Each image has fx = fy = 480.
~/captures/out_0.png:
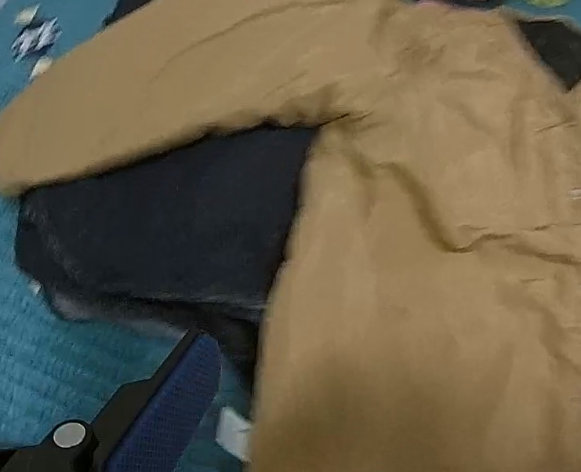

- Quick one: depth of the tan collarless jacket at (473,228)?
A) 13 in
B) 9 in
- A) 13 in
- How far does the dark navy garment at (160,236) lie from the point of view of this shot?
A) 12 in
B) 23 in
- A) 12 in
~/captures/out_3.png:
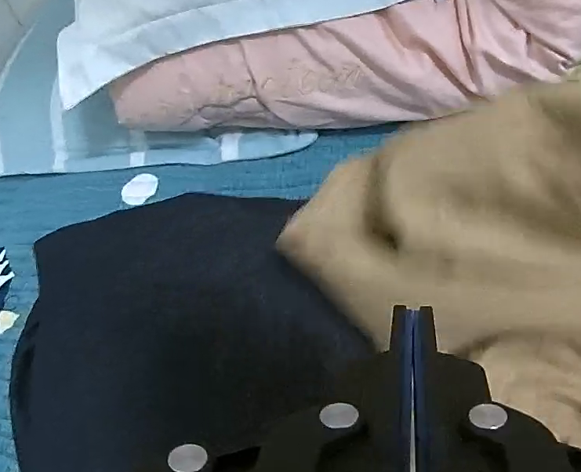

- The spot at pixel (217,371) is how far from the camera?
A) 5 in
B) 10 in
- B) 10 in
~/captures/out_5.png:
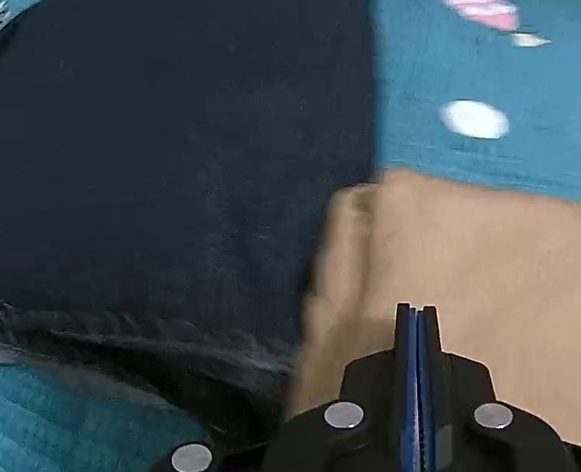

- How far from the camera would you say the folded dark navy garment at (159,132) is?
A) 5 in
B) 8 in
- B) 8 in
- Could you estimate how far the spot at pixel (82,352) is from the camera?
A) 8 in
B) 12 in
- A) 8 in
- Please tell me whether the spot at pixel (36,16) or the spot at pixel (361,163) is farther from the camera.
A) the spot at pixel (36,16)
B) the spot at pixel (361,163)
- A) the spot at pixel (36,16)
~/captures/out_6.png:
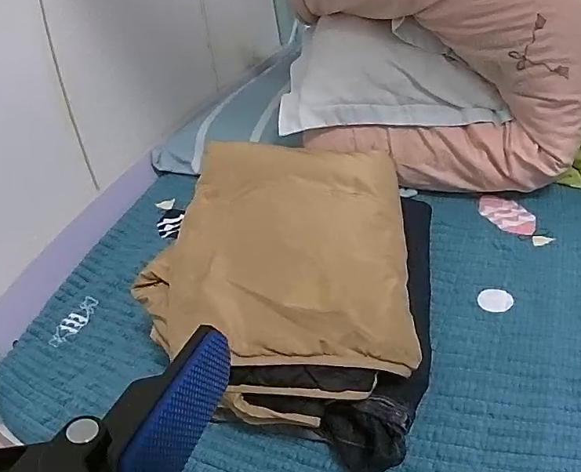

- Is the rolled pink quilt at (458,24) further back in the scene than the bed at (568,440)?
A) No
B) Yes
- B) Yes
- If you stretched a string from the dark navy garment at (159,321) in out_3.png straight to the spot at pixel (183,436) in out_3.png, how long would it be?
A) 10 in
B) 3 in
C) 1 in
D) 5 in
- B) 3 in
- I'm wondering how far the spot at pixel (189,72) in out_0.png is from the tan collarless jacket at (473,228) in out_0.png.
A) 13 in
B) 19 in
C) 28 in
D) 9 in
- D) 9 in
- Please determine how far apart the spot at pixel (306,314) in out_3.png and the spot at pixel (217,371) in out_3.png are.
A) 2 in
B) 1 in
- A) 2 in
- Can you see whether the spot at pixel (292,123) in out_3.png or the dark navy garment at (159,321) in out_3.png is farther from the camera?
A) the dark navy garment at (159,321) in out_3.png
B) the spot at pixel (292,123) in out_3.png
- B) the spot at pixel (292,123) in out_3.png
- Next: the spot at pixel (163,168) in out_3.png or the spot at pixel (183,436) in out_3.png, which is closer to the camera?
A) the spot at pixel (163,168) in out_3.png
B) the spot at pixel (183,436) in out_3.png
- B) the spot at pixel (183,436) in out_3.png
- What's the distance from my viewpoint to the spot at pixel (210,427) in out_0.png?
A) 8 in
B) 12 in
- B) 12 in
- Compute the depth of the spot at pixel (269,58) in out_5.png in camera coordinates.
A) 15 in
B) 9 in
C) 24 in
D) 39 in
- B) 9 in
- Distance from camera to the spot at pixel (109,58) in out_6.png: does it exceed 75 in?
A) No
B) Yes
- A) No
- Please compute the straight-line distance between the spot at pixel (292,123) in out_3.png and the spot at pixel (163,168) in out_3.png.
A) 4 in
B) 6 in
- B) 6 in
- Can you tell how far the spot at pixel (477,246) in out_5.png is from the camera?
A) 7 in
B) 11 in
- A) 7 in
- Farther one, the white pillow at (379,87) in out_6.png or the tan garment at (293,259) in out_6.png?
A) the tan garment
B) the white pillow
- B) the white pillow
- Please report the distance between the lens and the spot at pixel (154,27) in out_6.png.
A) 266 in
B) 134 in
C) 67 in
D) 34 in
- D) 34 in
